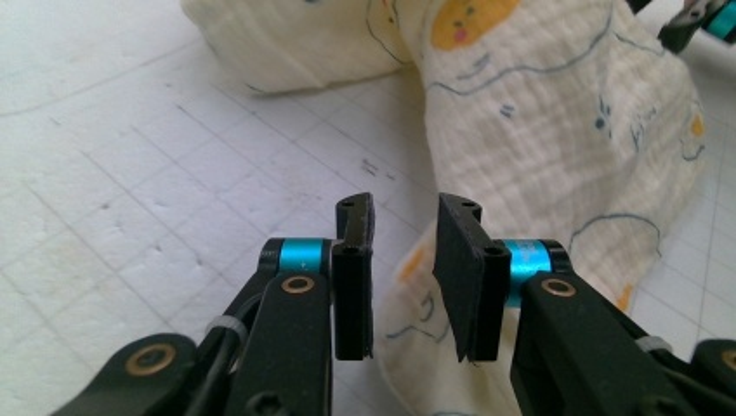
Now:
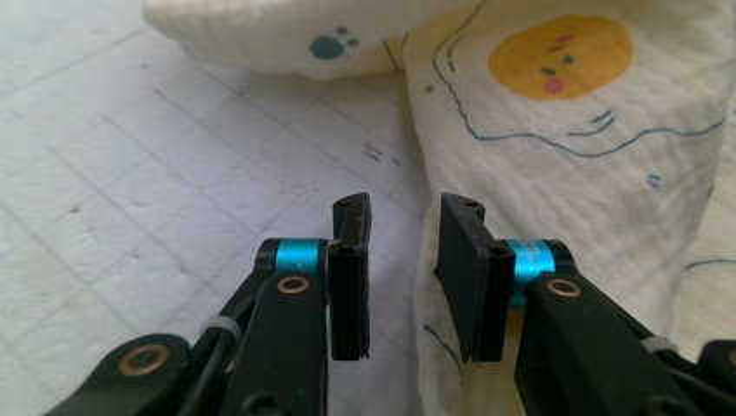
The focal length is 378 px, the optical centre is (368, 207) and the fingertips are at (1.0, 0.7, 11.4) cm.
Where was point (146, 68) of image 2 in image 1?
[170, 87]
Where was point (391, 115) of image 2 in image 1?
[385, 136]
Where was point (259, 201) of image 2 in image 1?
[268, 206]
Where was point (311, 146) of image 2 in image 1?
[315, 160]
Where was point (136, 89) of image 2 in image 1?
[161, 104]
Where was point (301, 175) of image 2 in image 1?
[305, 185]
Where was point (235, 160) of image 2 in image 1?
[247, 169]
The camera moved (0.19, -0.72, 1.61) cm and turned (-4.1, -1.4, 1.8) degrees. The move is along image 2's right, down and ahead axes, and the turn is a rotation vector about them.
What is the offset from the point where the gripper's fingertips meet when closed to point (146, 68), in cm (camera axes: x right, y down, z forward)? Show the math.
In image 1: (170, 87)
Lens distortion: small
Corrected for the turn = (170, 87) rotated by (4.1, 1.4, -1.8) degrees = (173, 65)
Parallax in x = 173 - 146 = 27 px
Pixels from centre = 173 - 368 = -195 px
Depth = (focal length × move right - pixels from centre × move ahead) / parallax = (378 × 0.19 - (-195) × 1.61) / 27 = (71.82 - (-313.95)) / 27 = 385.77 / 27 = 14.3 cm
Right of the camera = (x - centre x) × depth / focal length = (146 - 368) × 14.3 / 378 = -8.4 cm
Down from the camera = (y - centre y) × depth / focal length = (68 - 207) × 14.3 / 378 = -5.3 cm
From the fingertips = (right, down, depth) - fingertips = (-8.4, -5.3, 14.3) - (1.0, 0.7, 11.4) = (-9.4, -6.0, 2.9) cm
Between the fingers? no
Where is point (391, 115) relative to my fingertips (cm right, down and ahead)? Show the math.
In image 1: (385, 136)
Lens distortion: small
Corrected for the turn = (385, 136) rotated by (4.1, 1.4, -1.8) degrees = (392, 107)
Parallax in y = 107 - 115 = -8 px, too small to triangulate
Estimated depth ≈ 14.8 cm
Right of the camera = (x - centre x) × depth / focal length = (391 - 368) × 14.8 / 378 = 0.9 cm
Down from the camera = (y - centre y) × depth / focal length = (115 - 207) × 14.8 / 378 = -3.6 cm
From the fingertips = (right, down, depth) - fingertips = (0.9, -3.6, 14.8) - (1.0, 0.7, 11.4) = (-0.1, -4.3, 3.4) cm
Between the fingers? no
